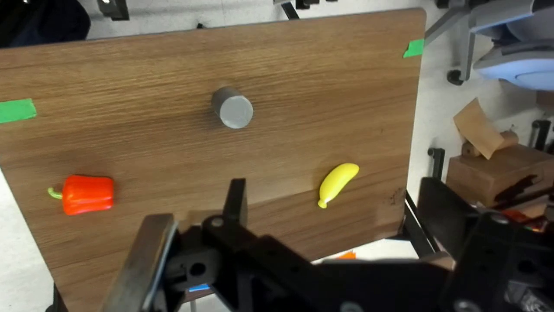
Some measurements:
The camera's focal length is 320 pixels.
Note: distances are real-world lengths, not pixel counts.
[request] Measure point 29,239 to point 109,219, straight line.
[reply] About 39.8 in.
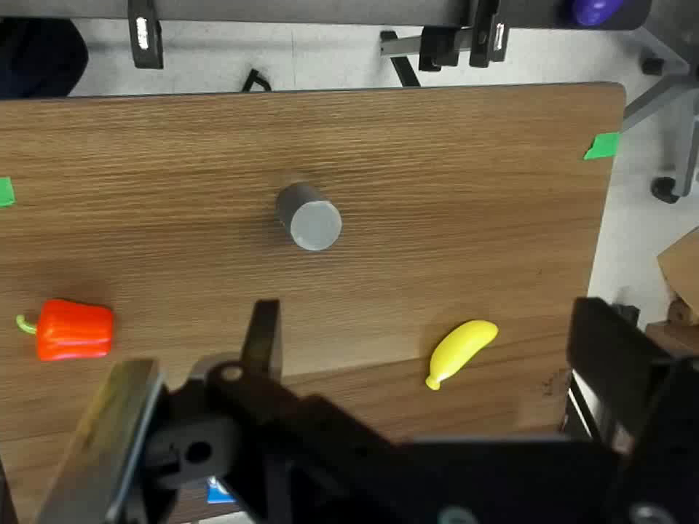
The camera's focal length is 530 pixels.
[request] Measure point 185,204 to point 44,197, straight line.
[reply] About 4.3 in.
